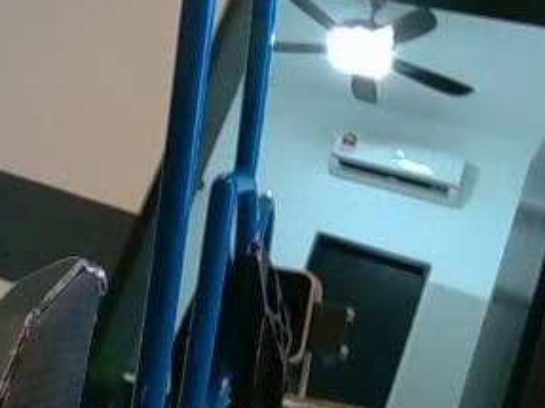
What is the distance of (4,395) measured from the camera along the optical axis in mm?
75

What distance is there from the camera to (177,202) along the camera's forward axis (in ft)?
0.346

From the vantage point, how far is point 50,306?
8.9cm

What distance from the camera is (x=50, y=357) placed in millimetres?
88

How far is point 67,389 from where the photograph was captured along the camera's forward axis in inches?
3.73

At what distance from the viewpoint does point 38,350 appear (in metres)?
0.085
